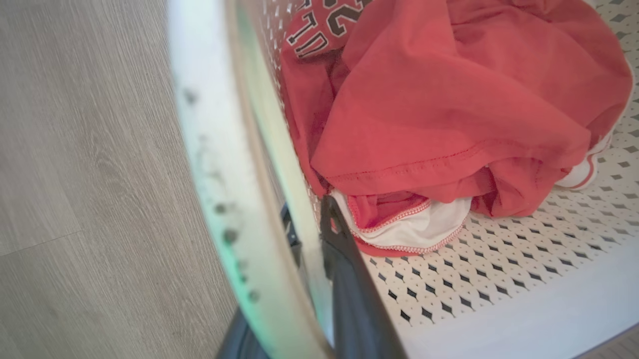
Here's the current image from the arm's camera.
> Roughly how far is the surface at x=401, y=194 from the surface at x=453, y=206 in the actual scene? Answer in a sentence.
The surface at x=401, y=194 and the surface at x=453, y=206 are 40mm apart.
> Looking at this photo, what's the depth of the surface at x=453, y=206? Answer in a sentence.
The estimated depth of the surface at x=453, y=206 from the camera is 169mm.
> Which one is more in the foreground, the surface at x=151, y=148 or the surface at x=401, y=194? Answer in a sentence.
Of the surface at x=151, y=148 and the surface at x=401, y=194, the lower depth value goes to the surface at x=401, y=194.
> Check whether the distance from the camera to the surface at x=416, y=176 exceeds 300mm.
No.
